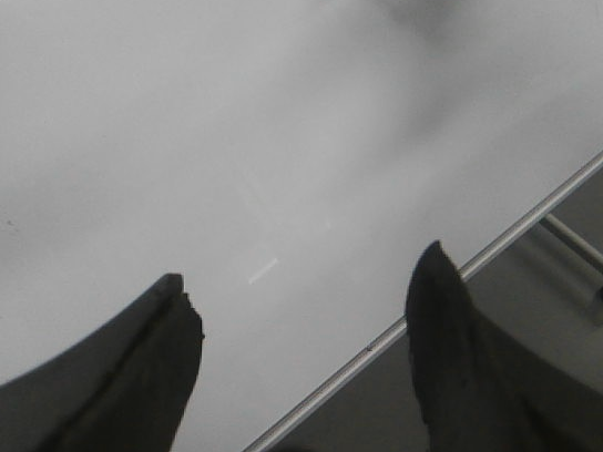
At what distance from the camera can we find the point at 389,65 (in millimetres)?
413

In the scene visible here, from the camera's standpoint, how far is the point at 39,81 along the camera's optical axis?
0.988 ft

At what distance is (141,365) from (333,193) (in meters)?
0.340

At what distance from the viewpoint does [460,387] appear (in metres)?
0.095

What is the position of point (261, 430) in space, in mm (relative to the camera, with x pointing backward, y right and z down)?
(-460, -33, 167)

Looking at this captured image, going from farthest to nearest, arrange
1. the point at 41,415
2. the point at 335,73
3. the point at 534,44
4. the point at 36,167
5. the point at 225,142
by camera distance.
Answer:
the point at 534,44, the point at 335,73, the point at 225,142, the point at 36,167, the point at 41,415

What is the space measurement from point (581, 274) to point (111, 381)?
138.7cm

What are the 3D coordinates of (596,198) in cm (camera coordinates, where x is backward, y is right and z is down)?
(-139.9, 75.6, -7.0)

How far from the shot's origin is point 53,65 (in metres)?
0.302

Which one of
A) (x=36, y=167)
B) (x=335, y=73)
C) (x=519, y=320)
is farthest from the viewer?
(x=519, y=320)

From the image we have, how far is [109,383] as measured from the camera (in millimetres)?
79

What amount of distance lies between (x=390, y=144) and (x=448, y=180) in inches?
2.97

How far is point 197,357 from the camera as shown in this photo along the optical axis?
0.422ft

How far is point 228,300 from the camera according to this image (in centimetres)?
40.8

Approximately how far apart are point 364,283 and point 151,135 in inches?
8.74

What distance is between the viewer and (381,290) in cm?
48.1

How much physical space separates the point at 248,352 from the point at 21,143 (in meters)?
0.223

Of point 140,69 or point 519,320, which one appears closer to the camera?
point 140,69

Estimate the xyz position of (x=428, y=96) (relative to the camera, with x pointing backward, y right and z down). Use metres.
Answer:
(-0.440, 0.104, -0.106)

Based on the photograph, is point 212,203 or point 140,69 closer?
point 140,69

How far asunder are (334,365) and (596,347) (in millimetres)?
951

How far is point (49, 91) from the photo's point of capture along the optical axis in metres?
0.305

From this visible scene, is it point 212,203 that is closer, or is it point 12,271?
point 12,271
